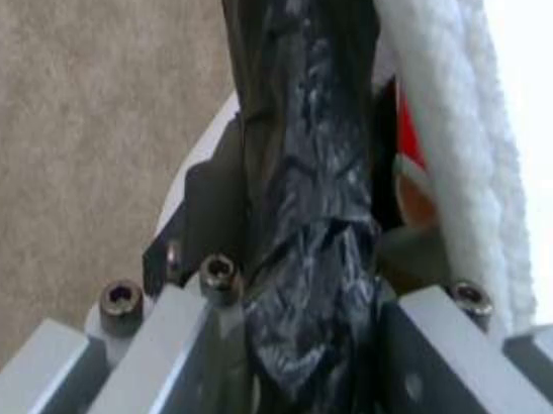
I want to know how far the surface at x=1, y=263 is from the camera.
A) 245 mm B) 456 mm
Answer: B
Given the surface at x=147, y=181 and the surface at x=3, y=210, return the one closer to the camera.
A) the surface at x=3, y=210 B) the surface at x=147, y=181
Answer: A
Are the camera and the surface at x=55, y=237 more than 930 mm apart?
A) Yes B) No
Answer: B
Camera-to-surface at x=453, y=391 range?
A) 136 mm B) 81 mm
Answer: B
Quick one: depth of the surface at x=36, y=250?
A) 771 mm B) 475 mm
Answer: B
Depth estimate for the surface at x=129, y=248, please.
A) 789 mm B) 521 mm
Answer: B
